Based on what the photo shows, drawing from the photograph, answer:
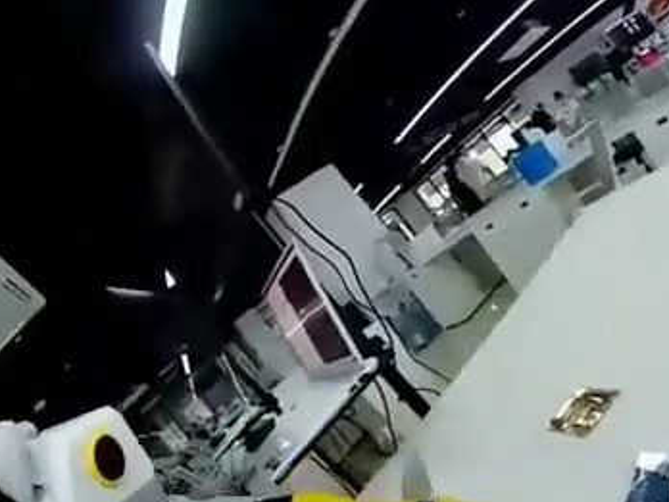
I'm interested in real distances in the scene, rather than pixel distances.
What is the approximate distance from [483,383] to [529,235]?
2.37 meters

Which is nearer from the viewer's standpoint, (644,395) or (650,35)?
(644,395)

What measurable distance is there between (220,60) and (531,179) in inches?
99.15

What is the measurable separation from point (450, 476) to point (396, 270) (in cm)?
391.7

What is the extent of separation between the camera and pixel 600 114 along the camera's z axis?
358.1 cm

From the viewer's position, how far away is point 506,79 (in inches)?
199.99

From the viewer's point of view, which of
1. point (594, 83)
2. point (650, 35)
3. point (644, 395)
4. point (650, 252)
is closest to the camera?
point (644, 395)

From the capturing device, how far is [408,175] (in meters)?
5.50

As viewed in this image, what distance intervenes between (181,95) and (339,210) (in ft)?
14.30

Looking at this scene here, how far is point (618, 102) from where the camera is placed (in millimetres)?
3322

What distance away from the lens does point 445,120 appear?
17.950ft

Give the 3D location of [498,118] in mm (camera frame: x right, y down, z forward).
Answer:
(2184, -1946, 5155)

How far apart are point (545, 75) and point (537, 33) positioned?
64.0 centimetres

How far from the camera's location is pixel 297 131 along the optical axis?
4.15 meters

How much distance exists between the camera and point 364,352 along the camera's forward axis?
66.9 centimetres

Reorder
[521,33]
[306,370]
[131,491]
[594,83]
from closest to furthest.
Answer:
[131,491]
[306,370]
[594,83]
[521,33]

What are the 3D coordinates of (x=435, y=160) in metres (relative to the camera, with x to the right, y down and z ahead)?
(1.338, -1.276, 5.393)

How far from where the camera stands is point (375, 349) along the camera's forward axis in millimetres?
724

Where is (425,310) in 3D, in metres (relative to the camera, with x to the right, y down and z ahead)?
(0.928, 0.605, 4.020)

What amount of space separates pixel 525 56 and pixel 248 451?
584.3 centimetres

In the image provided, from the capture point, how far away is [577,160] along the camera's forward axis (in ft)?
7.10

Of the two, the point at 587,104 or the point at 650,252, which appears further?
the point at 587,104

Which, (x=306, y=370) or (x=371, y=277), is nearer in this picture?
(x=306, y=370)
